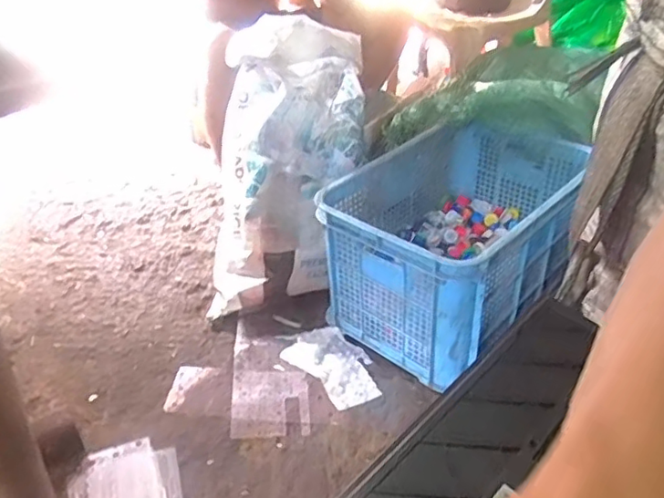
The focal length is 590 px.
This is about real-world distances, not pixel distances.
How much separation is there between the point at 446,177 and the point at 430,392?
1.875 feet

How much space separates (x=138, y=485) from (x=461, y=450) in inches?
27.78

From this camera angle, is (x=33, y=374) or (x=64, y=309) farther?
(x=64, y=309)

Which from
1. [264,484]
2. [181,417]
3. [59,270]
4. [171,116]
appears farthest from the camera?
[171,116]

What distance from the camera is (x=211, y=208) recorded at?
1.686 m

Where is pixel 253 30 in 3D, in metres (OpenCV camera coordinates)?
(-0.176, -0.488, 1.325)

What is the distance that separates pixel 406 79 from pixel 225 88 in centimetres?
82.2

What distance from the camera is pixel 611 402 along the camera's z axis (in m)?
0.145

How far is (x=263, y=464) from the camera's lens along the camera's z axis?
3.281 ft

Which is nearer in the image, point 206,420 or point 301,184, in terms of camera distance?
point 206,420

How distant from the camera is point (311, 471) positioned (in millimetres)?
983

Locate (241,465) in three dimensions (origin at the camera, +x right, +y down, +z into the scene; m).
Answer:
(-0.153, 0.364, 0.997)

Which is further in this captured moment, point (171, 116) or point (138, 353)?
point (171, 116)

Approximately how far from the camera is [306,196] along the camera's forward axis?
119.6 cm

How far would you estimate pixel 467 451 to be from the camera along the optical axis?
1.395 feet

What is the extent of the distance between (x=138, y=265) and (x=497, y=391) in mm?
1172

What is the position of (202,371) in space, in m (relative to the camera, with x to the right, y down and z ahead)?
(-0.251, 0.239, 1.154)

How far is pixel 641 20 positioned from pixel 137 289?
1120mm

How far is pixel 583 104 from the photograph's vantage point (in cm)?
120.6

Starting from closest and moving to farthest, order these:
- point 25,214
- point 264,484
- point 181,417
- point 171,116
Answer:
1. point 264,484
2. point 181,417
3. point 25,214
4. point 171,116

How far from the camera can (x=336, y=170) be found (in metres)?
1.281

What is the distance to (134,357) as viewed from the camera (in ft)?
3.924

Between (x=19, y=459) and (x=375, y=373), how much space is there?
2.201 feet
